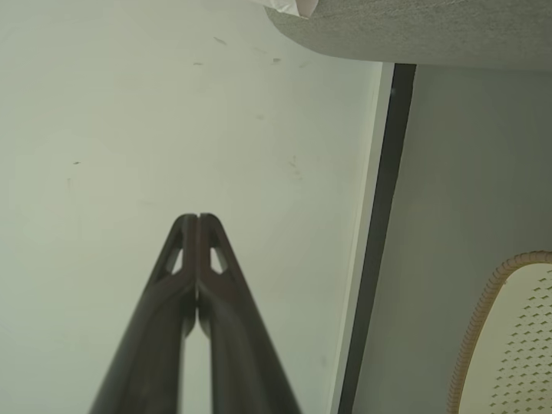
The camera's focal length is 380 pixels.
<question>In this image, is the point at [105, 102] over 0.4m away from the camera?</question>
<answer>yep</answer>
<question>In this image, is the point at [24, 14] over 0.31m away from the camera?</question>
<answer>yep</answer>
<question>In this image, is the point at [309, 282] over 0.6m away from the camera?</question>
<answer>yep</answer>
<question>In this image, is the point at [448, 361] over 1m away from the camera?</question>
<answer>nope</answer>
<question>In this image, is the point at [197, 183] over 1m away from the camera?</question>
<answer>nope</answer>
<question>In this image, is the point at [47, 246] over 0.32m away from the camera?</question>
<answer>yep</answer>
